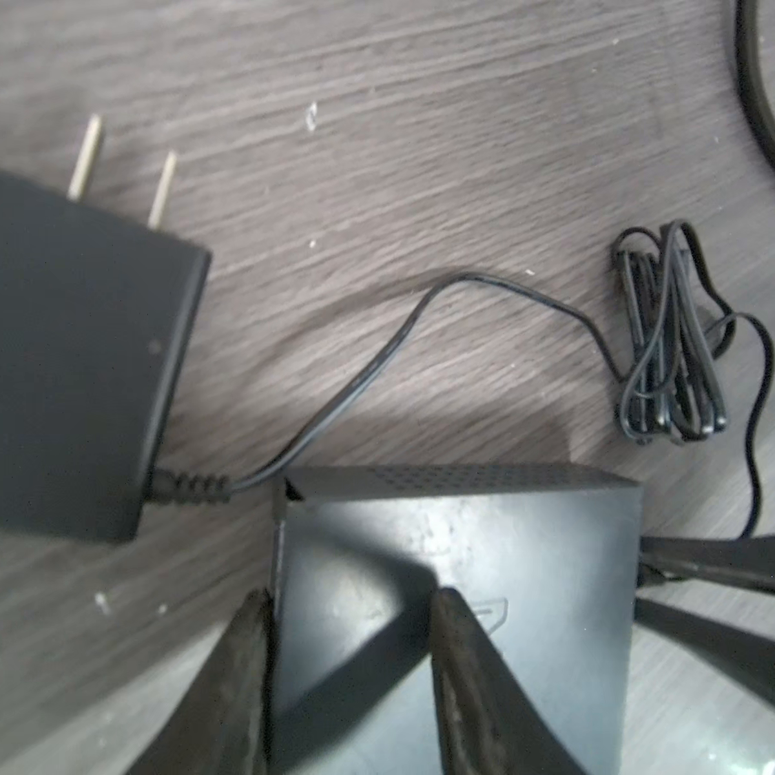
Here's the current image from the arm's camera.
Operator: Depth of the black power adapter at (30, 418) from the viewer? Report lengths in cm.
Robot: about 6.5 cm
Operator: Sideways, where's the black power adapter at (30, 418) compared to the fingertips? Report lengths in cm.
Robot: 4.7 cm left
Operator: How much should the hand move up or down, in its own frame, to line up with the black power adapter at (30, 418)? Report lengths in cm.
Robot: 5.3 cm up
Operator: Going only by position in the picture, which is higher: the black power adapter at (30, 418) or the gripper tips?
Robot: the black power adapter at (30, 418)
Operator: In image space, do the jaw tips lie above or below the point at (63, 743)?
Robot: above
